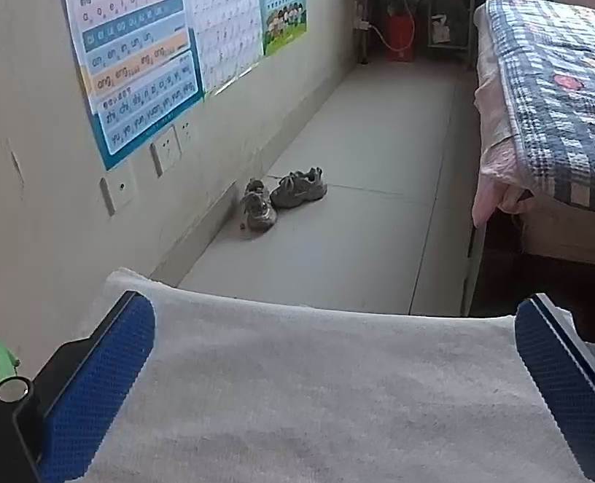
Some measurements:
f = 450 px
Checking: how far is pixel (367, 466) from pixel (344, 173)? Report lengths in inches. That's roughly 50.1 inches.
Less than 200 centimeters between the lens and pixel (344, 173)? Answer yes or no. yes
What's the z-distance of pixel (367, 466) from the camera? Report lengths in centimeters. Somewhere near 33.5 centimeters.
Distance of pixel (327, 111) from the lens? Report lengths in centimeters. Roughly 195.5 centimeters.
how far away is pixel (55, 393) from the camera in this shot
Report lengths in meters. It's 0.076 meters away.
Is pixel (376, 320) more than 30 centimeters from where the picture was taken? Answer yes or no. yes
